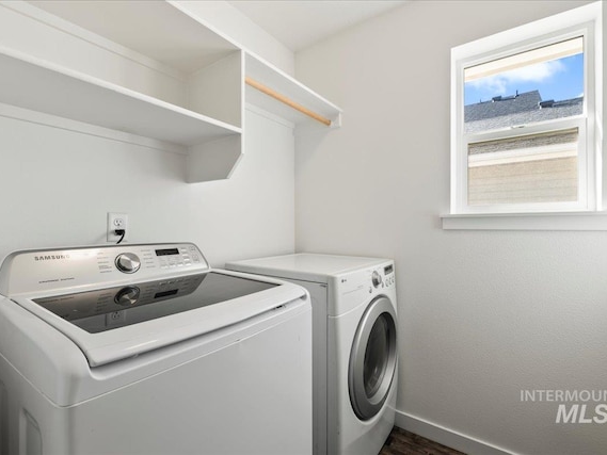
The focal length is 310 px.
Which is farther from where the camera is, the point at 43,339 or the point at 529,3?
the point at 529,3

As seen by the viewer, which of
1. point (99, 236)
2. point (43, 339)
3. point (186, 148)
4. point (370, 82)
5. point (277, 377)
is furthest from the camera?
point (370, 82)

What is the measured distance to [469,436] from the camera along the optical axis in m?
1.62

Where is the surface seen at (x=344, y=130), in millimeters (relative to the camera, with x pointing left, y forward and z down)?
(-277, 2066, -657)

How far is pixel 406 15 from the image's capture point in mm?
1814

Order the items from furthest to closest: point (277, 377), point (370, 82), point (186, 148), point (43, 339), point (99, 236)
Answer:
point (370, 82) → point (186, 148) → point (99, 236) → point (277, 377) → point (43, 339)

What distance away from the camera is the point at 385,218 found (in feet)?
6.19

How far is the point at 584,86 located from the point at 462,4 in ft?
2.45

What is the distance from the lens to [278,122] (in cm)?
218

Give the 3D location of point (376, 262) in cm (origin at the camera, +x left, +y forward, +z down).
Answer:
(-40, 169, 19)

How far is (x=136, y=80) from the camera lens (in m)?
1.40

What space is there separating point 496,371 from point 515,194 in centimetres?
93

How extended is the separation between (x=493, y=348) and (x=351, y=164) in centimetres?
132

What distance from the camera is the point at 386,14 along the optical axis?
189 centimetres

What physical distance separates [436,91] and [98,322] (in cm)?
186

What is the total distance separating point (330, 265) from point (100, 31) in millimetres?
1412

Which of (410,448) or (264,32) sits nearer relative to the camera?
(410,448)

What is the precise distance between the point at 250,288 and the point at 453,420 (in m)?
1.46

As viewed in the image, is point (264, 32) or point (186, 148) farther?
point (264, 32)

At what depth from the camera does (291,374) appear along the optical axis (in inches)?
36.6

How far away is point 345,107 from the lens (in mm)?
2064

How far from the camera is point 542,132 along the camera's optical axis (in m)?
1.56

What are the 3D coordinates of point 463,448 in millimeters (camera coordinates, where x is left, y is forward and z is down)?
(-858, 1621, 1181)
